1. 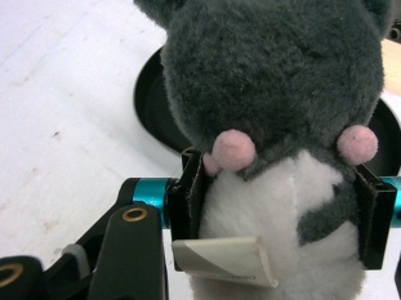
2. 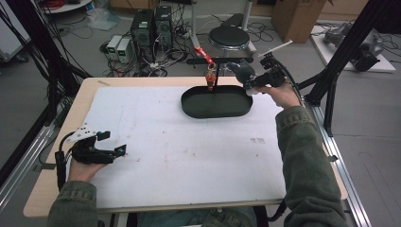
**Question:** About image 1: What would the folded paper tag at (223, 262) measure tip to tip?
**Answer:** 2.5cm

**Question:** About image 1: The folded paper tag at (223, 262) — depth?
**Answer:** 7.2cm

